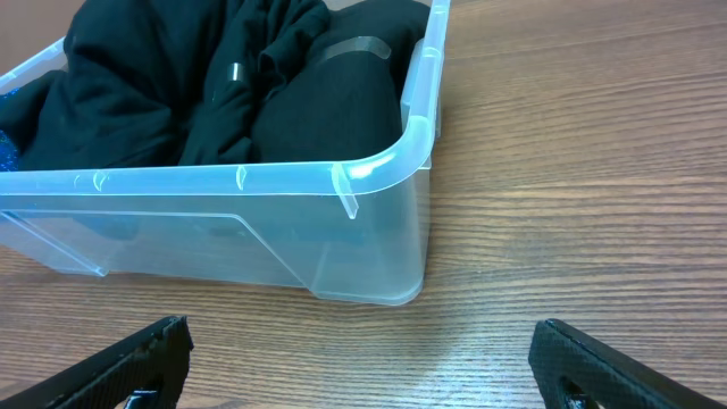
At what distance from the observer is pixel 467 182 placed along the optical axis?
0.296 m

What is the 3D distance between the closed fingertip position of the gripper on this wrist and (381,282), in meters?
0.122

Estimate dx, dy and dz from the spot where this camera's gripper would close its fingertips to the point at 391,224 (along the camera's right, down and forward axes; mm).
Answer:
(14, -25, 72)

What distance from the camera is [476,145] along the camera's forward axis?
0.322 m

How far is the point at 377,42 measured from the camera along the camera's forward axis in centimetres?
22.0

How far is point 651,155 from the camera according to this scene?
0.893 feet

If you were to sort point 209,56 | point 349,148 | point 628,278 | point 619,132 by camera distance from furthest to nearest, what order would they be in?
point 619,132
point 209,56
point 628,278
point 349,148

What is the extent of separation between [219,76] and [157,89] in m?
0.044

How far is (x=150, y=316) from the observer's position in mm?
279

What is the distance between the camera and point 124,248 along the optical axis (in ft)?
0.831

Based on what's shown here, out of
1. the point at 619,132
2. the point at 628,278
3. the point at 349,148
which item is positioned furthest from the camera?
the point at 619,132

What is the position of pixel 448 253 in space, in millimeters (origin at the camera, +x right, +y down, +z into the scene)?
(61, 35, 256)

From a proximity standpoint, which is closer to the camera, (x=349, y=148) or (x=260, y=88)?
(x=349, y=148)

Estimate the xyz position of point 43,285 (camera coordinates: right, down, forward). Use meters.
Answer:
(-0.284, 0.074, 0.327)

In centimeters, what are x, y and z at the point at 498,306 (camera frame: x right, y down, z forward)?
(8.4, 6.3, 22.3)

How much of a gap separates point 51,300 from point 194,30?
262mm

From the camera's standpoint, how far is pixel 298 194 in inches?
5.56

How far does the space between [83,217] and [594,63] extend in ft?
1.473

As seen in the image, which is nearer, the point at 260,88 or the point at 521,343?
the point at 521,343

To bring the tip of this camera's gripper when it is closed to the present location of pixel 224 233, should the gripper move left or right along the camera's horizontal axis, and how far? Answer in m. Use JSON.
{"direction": "left", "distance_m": 0.073}

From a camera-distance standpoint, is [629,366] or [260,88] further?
[260,88]

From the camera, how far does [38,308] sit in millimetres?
311

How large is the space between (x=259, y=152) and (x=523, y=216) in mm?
186

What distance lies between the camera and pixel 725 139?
267 mm

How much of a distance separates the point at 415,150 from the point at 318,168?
3.6 centimetres

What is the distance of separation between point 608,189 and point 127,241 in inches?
13.07

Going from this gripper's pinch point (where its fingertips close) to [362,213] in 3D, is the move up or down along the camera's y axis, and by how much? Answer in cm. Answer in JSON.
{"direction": "up", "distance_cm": 3.1}
